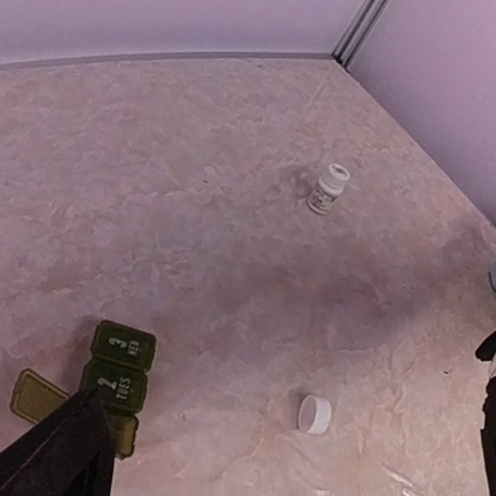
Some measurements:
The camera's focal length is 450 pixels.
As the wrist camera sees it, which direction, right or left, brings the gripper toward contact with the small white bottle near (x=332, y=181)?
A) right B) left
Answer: A
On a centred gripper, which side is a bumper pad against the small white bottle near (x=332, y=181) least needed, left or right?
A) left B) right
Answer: A
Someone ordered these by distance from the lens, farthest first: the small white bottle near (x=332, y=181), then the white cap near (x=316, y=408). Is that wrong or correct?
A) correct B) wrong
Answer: A
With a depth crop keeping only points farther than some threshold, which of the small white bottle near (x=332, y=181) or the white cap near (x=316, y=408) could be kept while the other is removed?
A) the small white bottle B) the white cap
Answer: A
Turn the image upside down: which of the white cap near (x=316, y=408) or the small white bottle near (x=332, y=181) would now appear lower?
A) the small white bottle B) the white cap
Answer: A
